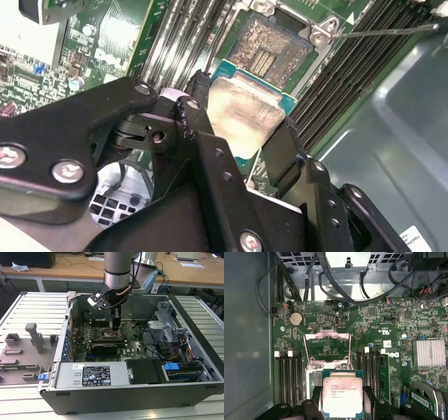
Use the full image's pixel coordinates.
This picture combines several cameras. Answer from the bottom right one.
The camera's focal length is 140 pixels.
> I'm wondering whether the finned silver heatsink near (x=428, y=353) is less wide than 6.2 cm.
yes
